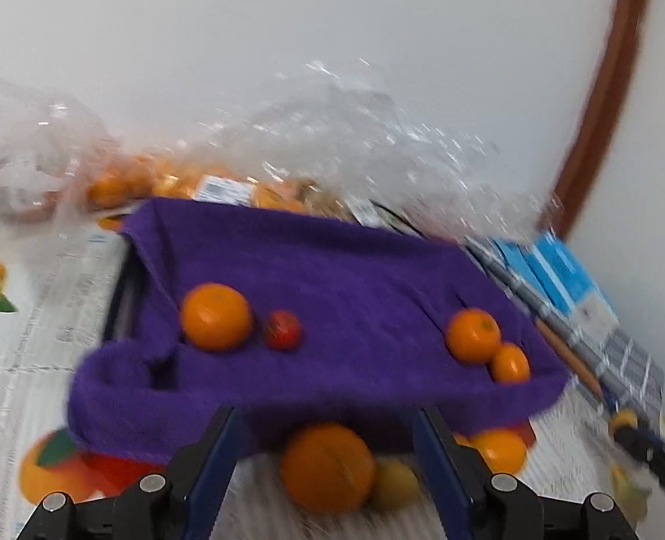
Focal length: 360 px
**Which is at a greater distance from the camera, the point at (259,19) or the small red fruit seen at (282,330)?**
point at (259,19)

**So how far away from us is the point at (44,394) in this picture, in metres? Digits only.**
0.130

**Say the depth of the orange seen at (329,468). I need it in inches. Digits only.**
5.0

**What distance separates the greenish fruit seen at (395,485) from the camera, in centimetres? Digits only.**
13.9

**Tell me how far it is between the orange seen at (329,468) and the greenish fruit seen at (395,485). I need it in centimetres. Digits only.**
3.8

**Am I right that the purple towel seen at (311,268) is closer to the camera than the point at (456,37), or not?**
yep

